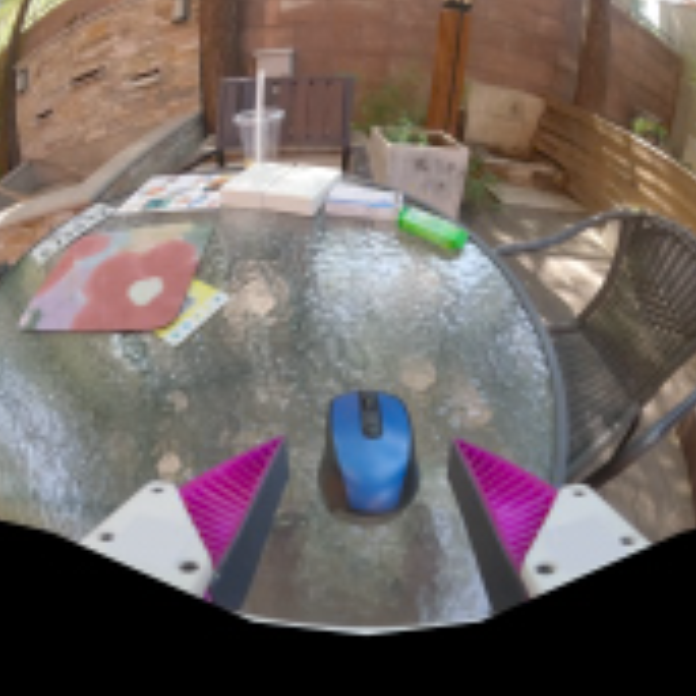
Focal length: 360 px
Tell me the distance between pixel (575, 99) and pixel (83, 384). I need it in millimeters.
About 3734 mm.
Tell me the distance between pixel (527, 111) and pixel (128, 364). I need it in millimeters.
About 3738 mm.
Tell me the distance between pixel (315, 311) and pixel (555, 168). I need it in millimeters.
About 3332 mm.
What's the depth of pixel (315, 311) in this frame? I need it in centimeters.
About 33.3 cm.
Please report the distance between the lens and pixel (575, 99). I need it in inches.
About 83.5 in.
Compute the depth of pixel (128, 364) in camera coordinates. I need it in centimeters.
About 27.6 cm.
